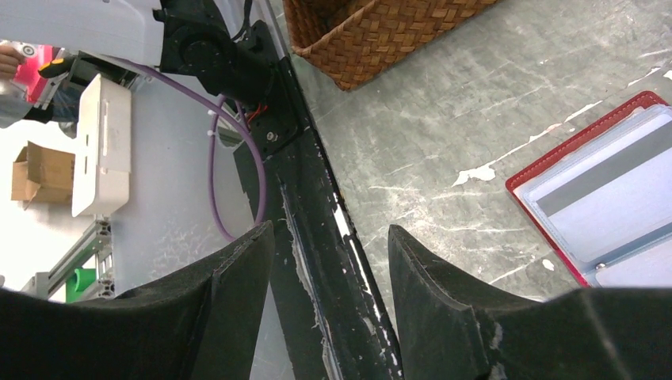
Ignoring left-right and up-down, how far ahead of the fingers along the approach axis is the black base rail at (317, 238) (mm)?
110 mm or so.
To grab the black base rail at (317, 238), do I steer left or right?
The answer is left.
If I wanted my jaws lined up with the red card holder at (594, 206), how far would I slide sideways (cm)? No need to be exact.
Estimate: 16 cm to the right.
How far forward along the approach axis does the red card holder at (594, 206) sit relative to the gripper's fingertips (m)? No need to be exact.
Close to 0.05 m.
